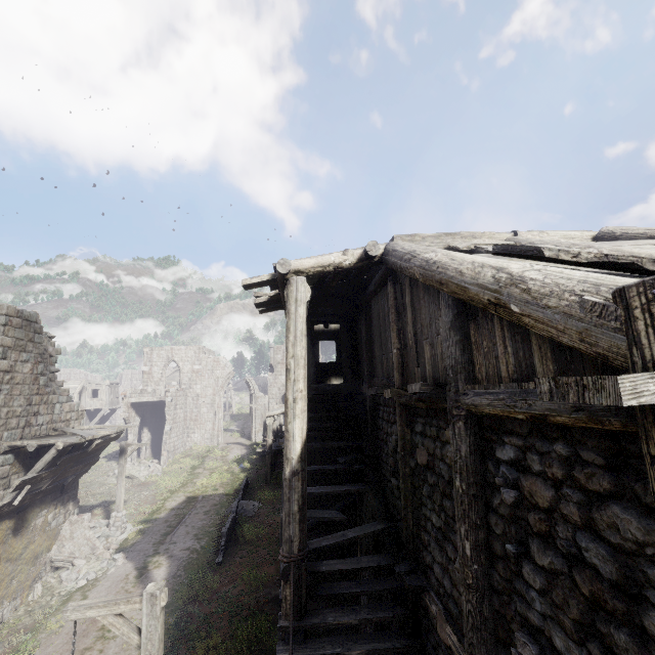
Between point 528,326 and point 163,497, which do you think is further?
point 163,497

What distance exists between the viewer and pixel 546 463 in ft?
8.63

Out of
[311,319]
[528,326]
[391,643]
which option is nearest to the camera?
[528,326]

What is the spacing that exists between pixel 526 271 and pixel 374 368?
5932 millimetres

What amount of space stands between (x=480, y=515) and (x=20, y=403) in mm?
16257

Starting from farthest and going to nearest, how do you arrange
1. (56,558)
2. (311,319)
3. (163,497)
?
(163,497), (56,558), (311,319)

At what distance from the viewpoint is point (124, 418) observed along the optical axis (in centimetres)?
2855

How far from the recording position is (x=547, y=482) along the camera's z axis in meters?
2.61

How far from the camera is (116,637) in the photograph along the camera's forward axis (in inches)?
419

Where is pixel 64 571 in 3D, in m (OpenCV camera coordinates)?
(-11.08, 10.31, 13.83)

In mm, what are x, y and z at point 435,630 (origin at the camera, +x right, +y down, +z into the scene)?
(1542, 4332, 4676)

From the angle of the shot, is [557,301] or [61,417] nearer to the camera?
[557,301]

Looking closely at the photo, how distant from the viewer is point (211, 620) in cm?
1117

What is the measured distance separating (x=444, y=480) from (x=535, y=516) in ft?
6.16

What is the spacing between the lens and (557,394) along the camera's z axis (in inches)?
66.5

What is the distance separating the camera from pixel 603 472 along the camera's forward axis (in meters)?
2.15

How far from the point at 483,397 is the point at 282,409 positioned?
22.4m

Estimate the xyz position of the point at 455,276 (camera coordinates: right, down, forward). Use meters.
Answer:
(1.52, -0.60, 3.87)

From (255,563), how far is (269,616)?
3131mm

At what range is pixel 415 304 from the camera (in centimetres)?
566

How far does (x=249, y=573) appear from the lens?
13.1 meters

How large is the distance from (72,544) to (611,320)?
21014 millimetres

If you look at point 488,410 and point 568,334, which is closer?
point 568,334
